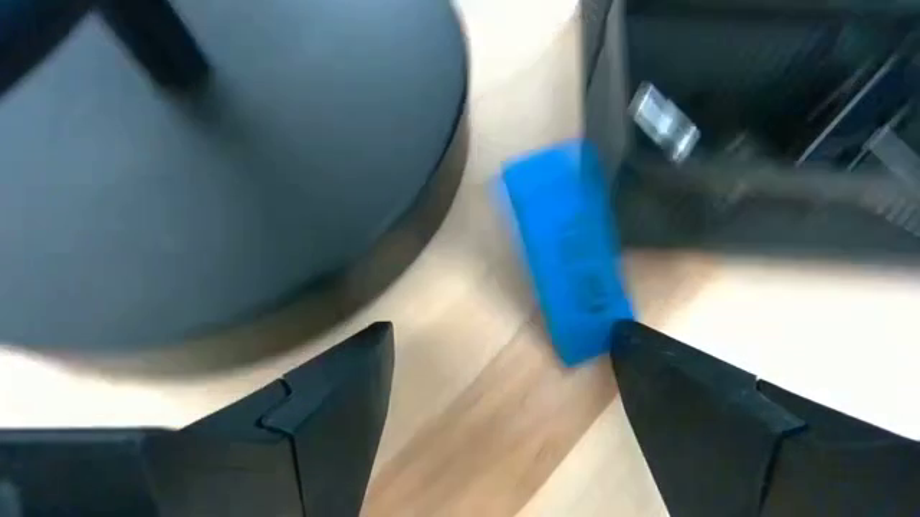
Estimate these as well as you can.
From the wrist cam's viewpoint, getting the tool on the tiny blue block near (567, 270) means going up.
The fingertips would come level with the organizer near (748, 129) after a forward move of 2.5 centimeters.
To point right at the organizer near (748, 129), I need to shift 6.2 centimeters to the right and 4.7 centimeters up.
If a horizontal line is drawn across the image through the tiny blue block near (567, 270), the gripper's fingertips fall below it.
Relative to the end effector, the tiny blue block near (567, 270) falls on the right.
